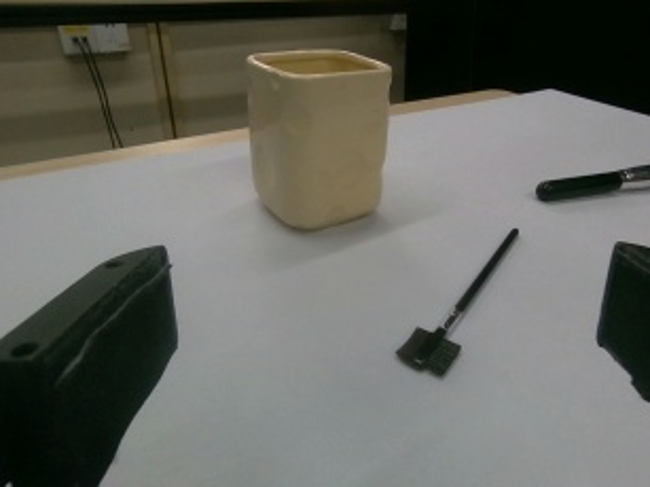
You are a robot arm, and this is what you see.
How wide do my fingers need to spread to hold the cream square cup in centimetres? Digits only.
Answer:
9.5
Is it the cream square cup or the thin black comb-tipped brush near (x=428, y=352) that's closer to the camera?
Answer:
thin black comb-tipped brush
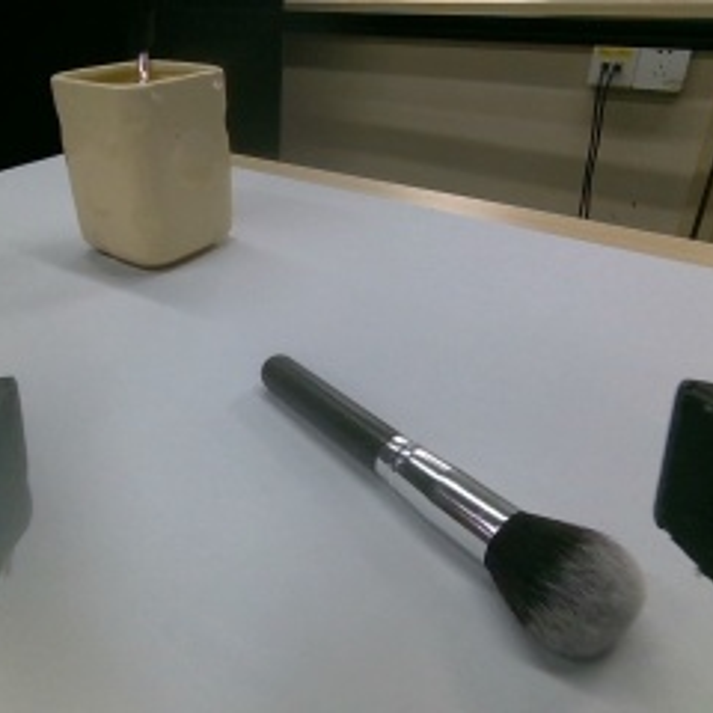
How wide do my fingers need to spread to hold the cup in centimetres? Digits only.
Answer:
9.5
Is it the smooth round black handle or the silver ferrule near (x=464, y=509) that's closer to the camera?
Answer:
silver ferrule
